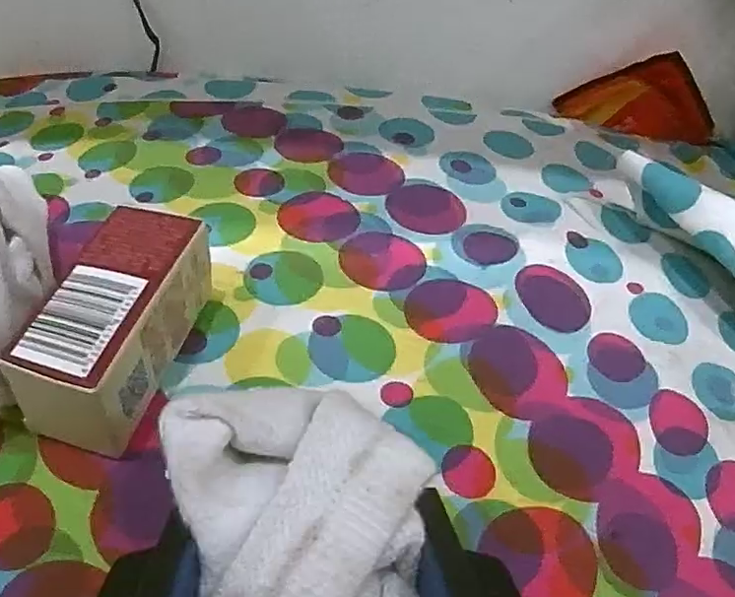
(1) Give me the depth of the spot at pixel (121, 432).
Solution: ~13.1 centimetres.
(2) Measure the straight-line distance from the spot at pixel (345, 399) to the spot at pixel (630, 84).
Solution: ~24.6 centimetres.
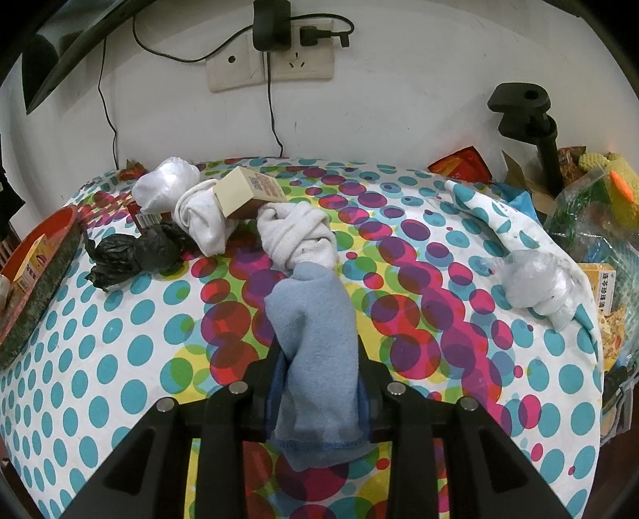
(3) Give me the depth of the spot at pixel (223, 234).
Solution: ~17.5 centimetres.
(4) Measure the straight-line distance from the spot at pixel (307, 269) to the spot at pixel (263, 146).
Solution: ~28.5 centimetres.
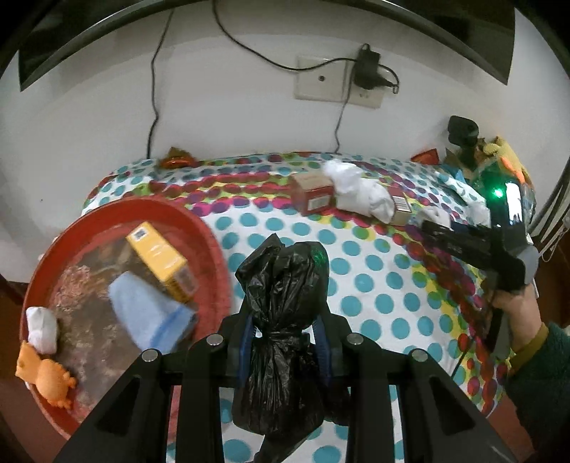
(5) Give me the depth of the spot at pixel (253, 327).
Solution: ~9.7 centimetres.
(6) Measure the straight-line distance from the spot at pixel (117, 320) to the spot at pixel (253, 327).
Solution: ~19.8 centimetres.
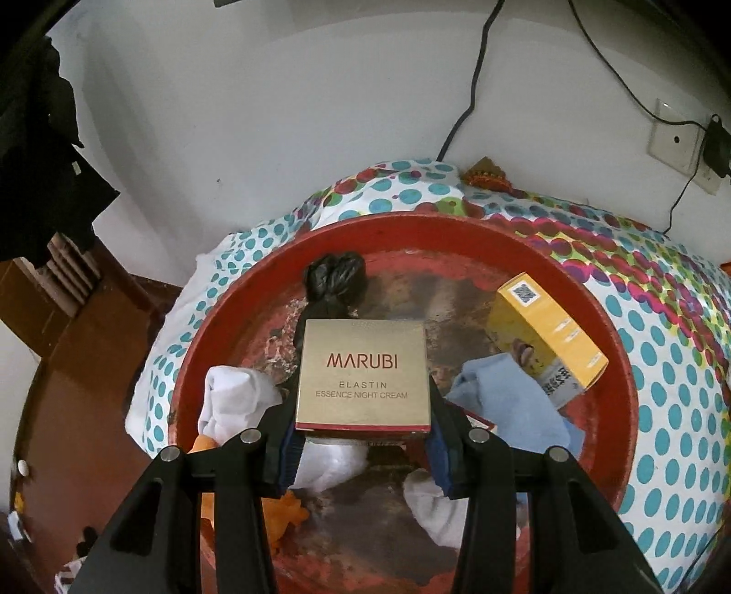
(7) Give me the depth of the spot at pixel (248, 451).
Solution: ~6.9 centimetres.
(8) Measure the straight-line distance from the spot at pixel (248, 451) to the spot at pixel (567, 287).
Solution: ~23.0 centimetres.
